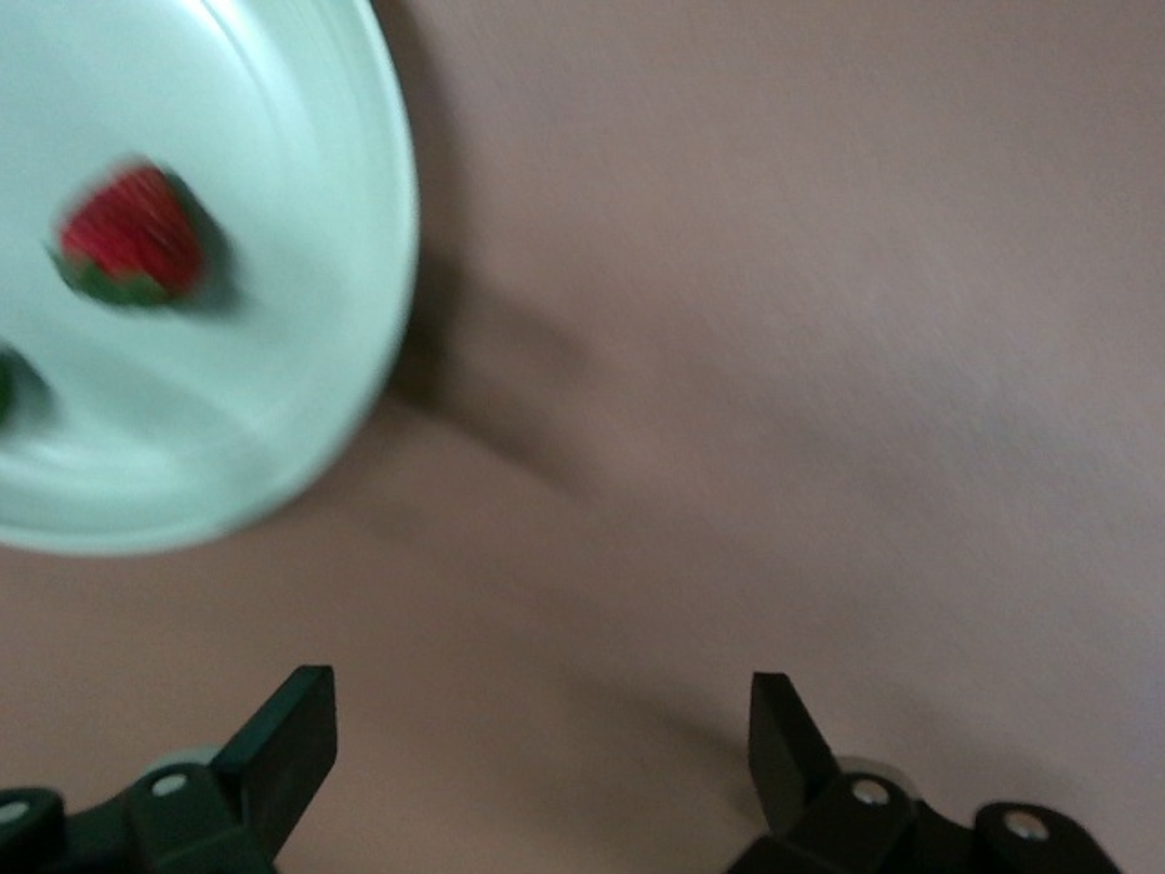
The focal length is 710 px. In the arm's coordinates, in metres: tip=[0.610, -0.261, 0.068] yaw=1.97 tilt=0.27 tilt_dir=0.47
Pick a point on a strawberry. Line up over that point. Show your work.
Strawberry: at (128, 244)
Spot straight below the gripper: (552, 557)
Gap right in the picture ≈ -0.096 m
Gap up in the picture ≈ 0.104 m
Picture right, in the arm's axes = (cos(yaw), sin(yaw)) = (cos(1.97), sin(1.97)) = (-0.389, 0.921)
Picture up, in the arm's axes = (-sin(yaw), cos(yaw)) = (-0.921, -0.389)
Move = gap right × picture right + gap up × picture up = -0.096 × (-0.389, 0.921) + 0.104 × (-0.921, -0.389) = (-0.058, -0.129) m
New position = tip + move = (0.610, -0.261) + (-0.058, -0.129) = (0.552, -0.390) m
Length of the move = √((-0.058)² + (-0.129)²) = 0.141 m
Already lined up (within 0.02 m)? 0.141 ≥ 0.02, so no
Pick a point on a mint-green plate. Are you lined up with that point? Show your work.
Mint-green plate: at (164, 426)
Spot straight below the gripper: (552, 557)
Gap right in the picture ≈ -0.112 m
Gap up in the picture ≈ 0.051 m
Picture right, in the arm's axes = (cos(yaw), sin(yaw)) = (cos(1.97), sin(1.97)) = (-0.389, 0.921)
Picture up, in the arm's axes = (-sin(yaw), cos(yaw)) = (-0.921, -0.389)
Move = gap right × picture right + gap up × picture up = -0.112 × (-0.389, 0.921) + 0.051 × (-0.921, -0.389) = (-0.003, -0.123) m
New position = tip + move = (0.610, -0.261) + (-0.003, -0.123) = (0.607, -0.384) m
Length of the move = √((-0.003)² + (-0.123)²) = 0.123 m
Lined up (within 0.02 m)? 0.123 ≥ 0.02, so no
